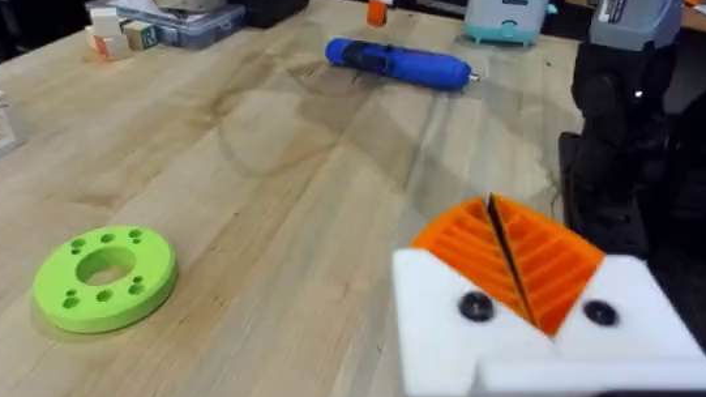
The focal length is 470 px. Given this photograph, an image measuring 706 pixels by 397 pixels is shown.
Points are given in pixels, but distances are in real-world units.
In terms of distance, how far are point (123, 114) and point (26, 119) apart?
0.093 meters

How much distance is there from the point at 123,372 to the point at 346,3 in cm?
81.6

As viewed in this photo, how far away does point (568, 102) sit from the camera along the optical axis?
2.137 feet

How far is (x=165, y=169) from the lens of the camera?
0.467 meters

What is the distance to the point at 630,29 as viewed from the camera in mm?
378

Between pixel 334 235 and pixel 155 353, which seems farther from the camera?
pixel 334 235

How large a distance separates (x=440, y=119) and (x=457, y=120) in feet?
0.073

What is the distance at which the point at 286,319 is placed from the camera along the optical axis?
0.339 metres

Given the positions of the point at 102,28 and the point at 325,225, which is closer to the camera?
the point at 325,225

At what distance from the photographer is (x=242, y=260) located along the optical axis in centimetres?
38.0

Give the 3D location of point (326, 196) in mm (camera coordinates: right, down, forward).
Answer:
(-24, -2, 450)

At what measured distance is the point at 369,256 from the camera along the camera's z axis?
392mm

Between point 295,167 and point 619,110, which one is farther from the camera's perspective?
point 295,167

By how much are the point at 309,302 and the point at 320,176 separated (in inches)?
6.16

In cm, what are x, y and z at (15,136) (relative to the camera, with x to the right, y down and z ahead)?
(-32.7, -6.0, 47.4)

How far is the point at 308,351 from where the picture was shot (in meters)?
0.319

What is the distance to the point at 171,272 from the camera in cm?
34.7
